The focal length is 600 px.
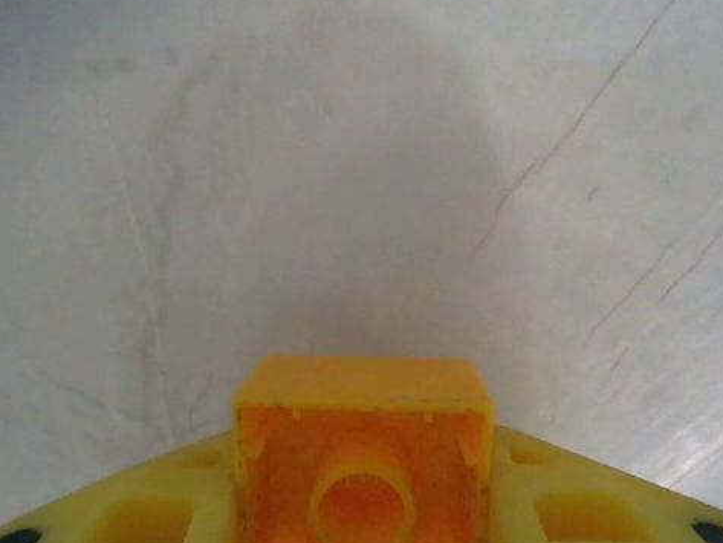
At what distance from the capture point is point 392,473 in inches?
2.78

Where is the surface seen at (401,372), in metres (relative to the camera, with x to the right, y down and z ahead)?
(0.006, 0.014, 0.086)

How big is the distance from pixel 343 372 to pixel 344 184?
0.119 feet

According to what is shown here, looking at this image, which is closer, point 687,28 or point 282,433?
point 282,433

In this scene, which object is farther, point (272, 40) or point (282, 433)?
point (272, 40)

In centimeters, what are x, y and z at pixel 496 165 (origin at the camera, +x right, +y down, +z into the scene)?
(2.3, -1.8, 10.4)

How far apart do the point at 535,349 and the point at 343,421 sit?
0.045 metres

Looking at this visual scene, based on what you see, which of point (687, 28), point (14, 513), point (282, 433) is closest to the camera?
point (282, 433)

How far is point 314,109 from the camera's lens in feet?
0.342

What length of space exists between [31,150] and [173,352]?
46mm

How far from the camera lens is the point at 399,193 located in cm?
10.5

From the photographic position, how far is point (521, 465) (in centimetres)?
7.8

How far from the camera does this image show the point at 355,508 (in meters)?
0.076

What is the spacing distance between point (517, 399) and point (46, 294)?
8.9 centimetres

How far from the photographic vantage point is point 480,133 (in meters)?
0.103

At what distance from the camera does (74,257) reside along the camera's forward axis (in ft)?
0.364

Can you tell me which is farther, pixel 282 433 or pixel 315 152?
pixel 315 152

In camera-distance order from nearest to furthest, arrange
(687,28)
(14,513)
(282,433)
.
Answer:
(282,433) < (687,28) < (14,513)

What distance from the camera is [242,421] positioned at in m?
0.073

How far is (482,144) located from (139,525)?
7.7cm

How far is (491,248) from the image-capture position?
106mm

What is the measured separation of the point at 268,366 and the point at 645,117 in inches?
2.95

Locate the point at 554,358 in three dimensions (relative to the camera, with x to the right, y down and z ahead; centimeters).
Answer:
(3.4, 1.5, 10.8)
